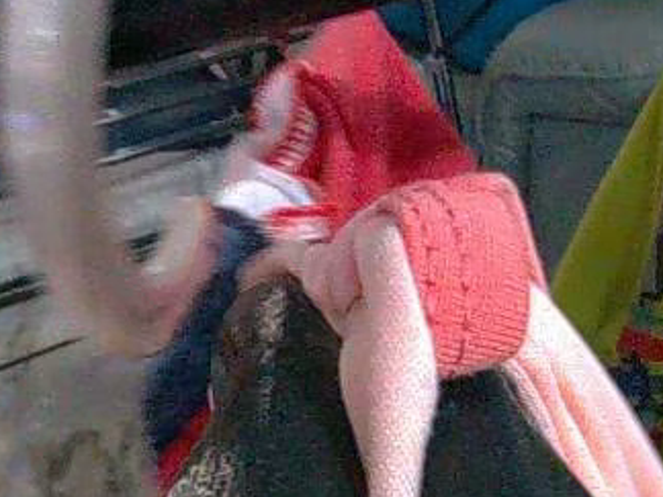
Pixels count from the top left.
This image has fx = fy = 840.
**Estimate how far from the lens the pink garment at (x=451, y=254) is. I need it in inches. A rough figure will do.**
Roughly 3 in.

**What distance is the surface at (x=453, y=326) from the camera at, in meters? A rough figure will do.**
The depth is 0.06 m.

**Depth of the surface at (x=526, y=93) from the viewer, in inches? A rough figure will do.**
I'd estimate 29 in.

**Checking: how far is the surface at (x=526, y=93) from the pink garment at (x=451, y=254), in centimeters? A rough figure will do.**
roughly 71 cm

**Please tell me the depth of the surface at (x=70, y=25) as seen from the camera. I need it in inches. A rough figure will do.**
The surface at (x=70, y=25) sits about 3 in away.

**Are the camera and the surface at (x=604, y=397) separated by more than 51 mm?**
Yes.

